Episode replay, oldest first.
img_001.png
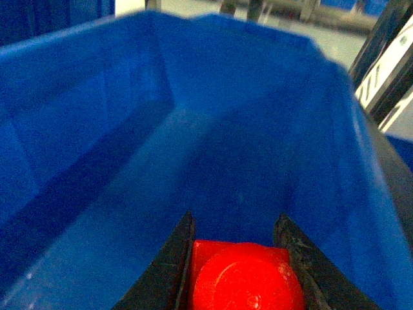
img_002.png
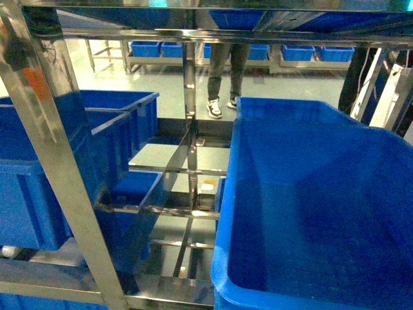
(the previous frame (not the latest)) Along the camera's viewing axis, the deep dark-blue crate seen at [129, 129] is 43.9 centimetres out.
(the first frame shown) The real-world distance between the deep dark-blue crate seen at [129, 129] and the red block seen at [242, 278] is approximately 40.7 centimetres.
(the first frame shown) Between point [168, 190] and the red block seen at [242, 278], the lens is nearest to the red block seen at [242, 278].
